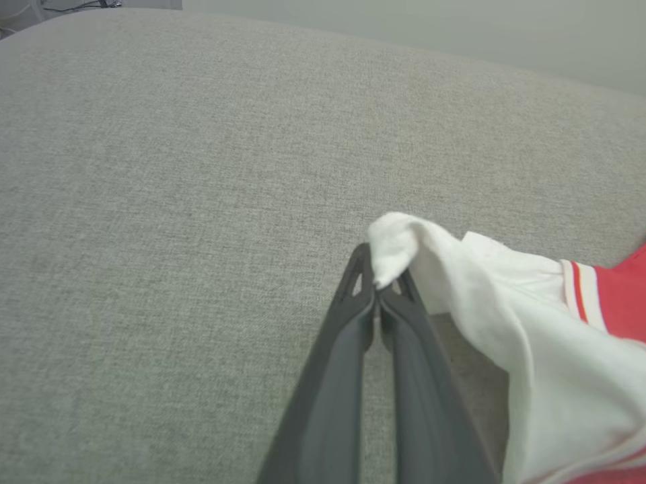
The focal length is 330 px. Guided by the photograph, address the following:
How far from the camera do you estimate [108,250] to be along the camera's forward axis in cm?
15.8

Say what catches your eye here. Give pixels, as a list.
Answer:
- white sleeve [539, 349]

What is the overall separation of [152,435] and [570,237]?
22.1cm

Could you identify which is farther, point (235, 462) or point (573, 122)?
point (573, 122)

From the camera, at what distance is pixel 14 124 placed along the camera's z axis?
8.26 inches

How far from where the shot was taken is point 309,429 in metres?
0.055

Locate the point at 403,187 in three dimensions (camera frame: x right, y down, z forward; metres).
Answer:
(0.047, -0.033, 0.189)

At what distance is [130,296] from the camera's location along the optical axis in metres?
0.147

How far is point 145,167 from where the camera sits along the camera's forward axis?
0.189 metres

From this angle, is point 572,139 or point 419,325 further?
point 572,139

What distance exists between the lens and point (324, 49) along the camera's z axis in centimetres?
30.4

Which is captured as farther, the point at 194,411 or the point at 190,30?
the point at 190,30

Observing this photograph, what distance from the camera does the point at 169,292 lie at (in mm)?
148

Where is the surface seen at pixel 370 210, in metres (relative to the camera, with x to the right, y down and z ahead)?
(0.026, -0.017, 0.177)

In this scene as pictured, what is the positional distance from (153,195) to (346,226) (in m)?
0.100

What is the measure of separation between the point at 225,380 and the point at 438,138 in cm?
19.4

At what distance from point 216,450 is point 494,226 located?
166 mm

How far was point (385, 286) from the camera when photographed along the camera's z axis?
0.266 feet
